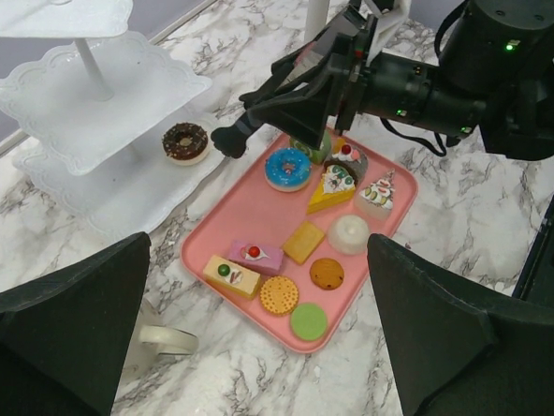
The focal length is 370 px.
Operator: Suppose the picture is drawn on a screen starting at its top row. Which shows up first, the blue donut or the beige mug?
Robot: the blue donut
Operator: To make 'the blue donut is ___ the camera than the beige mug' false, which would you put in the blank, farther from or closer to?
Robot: closer to
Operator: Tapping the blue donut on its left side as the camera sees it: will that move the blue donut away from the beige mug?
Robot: yes
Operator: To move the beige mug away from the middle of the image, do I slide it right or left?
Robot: left
